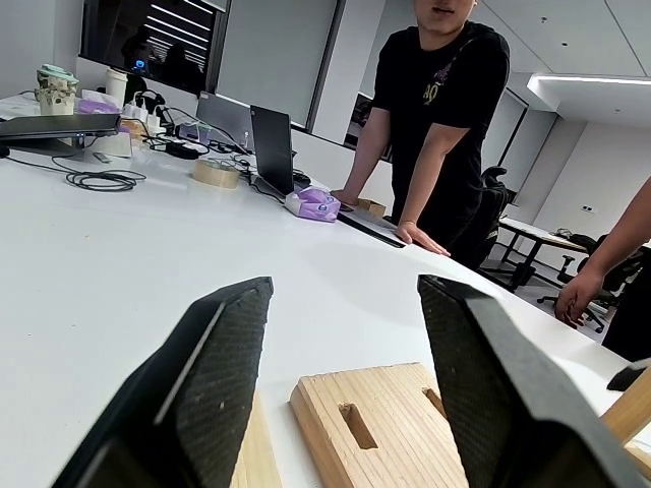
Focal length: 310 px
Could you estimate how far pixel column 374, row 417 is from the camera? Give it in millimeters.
Approximately 225 mm

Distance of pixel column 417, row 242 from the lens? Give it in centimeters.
Approximately 91.2 cm

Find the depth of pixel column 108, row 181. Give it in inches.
Approximately 22.8 in

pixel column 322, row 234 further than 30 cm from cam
Yes

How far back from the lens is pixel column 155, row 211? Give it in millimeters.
Approximately 518 mm

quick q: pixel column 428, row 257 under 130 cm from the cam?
Yes

